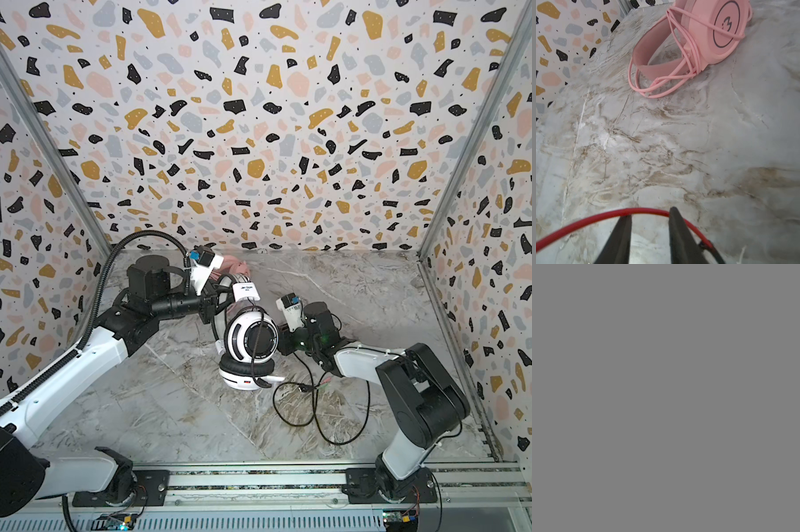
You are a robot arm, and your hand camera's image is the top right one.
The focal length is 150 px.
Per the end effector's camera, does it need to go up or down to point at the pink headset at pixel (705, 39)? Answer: up
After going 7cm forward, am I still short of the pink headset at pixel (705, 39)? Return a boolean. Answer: true
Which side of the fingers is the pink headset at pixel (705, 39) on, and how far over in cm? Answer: right: 7.9
